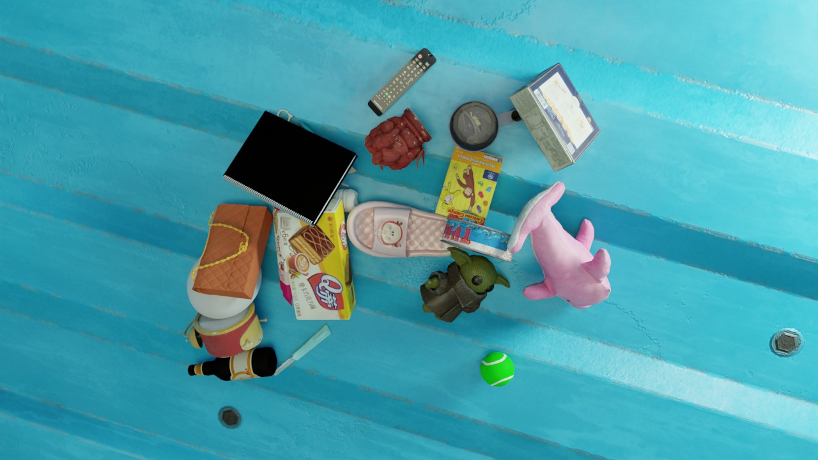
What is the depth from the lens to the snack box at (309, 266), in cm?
110.2
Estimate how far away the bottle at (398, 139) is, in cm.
104.5
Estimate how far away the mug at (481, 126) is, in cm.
100.5
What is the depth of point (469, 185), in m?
1.031
